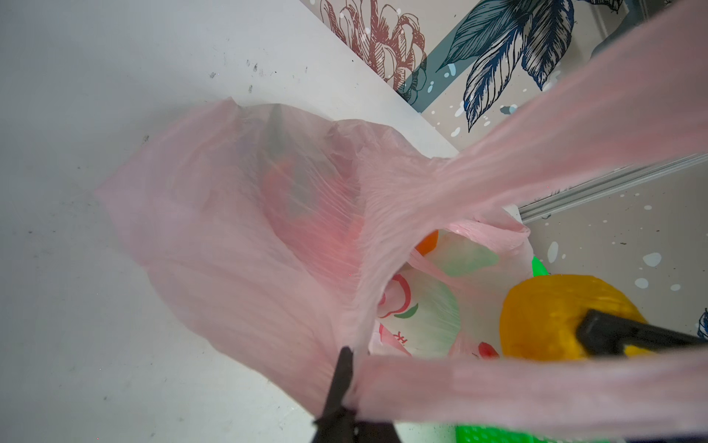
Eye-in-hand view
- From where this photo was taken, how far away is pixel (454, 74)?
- Approximately 54.8 cm.
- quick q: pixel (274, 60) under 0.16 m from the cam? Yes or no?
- No
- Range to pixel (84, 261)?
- Pixel (84, 261) sits about 16.0 cm away.
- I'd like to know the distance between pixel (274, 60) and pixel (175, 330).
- About 32.4 cm, straight-line.
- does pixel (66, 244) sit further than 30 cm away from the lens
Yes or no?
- No
